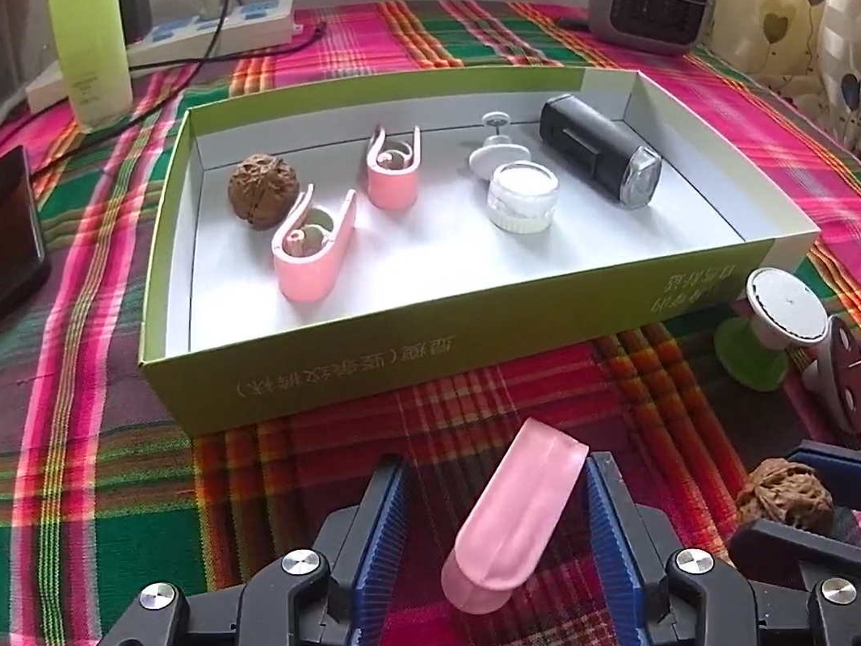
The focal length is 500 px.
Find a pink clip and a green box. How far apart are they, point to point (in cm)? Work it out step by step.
Pink clip: at (501, 539), depth ≈ 9.8 cm
Green box: at (394, 332), depth ≈ 12.1 cm
Offset in the image plane ≈ 5.1 cm
Depth offset = 12.1 − 9.8 = 2.3 cm
Total distance = √(offset in the image plane² + depth offset²) = √(5.1² + 2.3²) = 5.6 cm
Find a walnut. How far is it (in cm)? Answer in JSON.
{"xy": [263, 182], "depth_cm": 16.2}
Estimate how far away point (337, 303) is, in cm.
15.9
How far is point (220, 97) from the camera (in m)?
0.251
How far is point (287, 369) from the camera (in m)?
0.115
